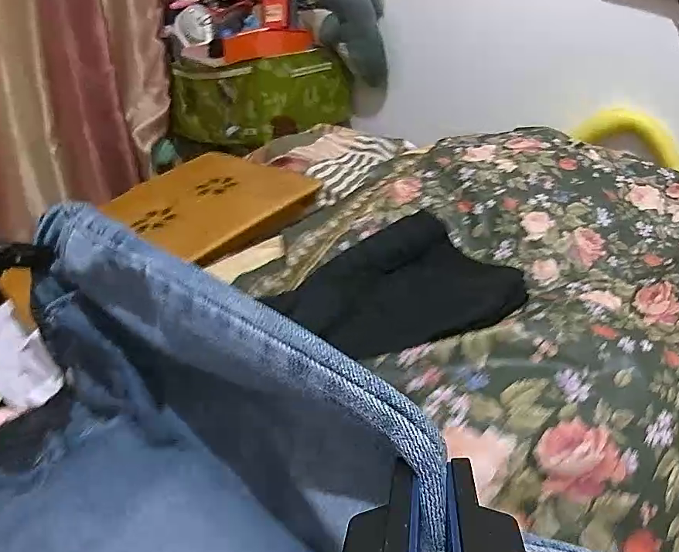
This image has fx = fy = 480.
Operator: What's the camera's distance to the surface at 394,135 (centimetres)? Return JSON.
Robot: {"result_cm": 172.2}
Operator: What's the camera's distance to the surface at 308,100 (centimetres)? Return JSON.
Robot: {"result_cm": 154.9}
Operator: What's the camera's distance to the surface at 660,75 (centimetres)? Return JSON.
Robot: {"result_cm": 101.6}
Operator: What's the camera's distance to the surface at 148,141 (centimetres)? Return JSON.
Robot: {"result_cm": 164.0}
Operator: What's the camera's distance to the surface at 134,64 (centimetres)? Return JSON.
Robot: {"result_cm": 155.5}
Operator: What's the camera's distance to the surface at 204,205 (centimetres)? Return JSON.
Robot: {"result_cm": 77.4}
